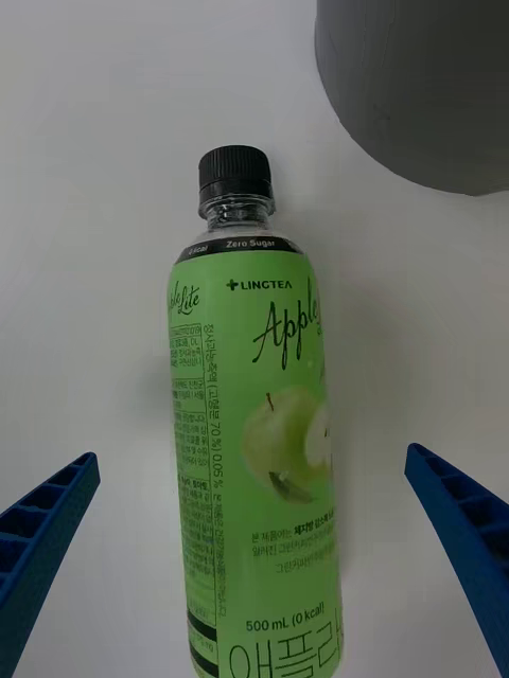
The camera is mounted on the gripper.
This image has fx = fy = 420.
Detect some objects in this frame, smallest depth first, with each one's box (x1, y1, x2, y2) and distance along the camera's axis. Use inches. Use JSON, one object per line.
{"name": "gray cylindrical object", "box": [316, 0, 509, 195], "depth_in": 5.6}
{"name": "green plastic bottle", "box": [168, 146, 343, 678], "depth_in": 5.7}

